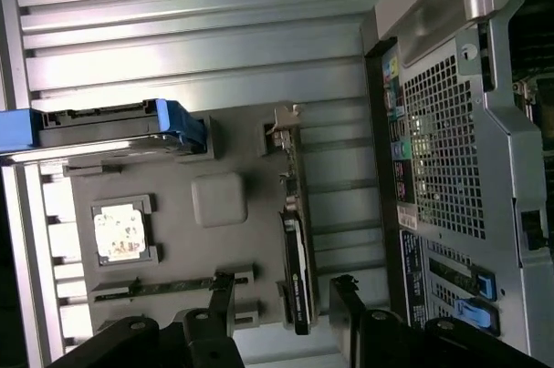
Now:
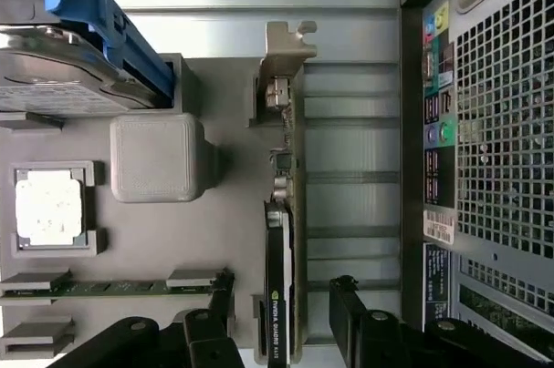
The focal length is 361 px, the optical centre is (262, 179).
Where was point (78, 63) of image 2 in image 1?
[162, 146]
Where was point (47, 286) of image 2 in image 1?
[126, 290]
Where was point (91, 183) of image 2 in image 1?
[149, 211]
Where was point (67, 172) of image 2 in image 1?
[131, 205]
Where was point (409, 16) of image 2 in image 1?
[371, 63]
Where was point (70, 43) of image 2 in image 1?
[164, 139]
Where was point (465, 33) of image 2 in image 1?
[408, 81]
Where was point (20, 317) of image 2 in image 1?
[104, 316]
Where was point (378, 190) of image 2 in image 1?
[362, 193]
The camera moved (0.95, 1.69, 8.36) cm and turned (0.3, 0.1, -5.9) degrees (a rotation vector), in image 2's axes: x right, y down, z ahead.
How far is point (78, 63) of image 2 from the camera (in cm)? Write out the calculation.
In image 1: (162, 146)
Lens distortion: small
Corrected for the turn = (162, 146) rotated by (-0.3, -0.1, 5.9) degrees = (165, 138)
Disparity in x = 165 - 78 = 87 px
Pixels from centre = 165 - 262 = -97 px
Depth = (focal length * move right - pixels from centre * move ahead) / disparity = (361 * 0.95 - (-97) * 8.36) / 87 = (342.95 - (-810.92)) / 87 = 1153.87 / 87 = 13.3 cm
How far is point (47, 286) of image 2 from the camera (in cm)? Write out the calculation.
In image 1: (126, 290)
Lens distortion: small
Corrected for the turn = (126, 290) rotated by (-0.3, -0.1, 5.9) degrees = (114, 278)
Disparity in x = 114 - 47 = 67 px
Pixels from centre = 114 - 262 = -148 px
Depth = (focal length * move right - pixels from centre * move ahead) / disparity = (361 * 0.95 - (-148) * 8.36) / 67 = (342.95 - (-1237.28)) / 67 = 1580.23 / 67 = 23.6 cm
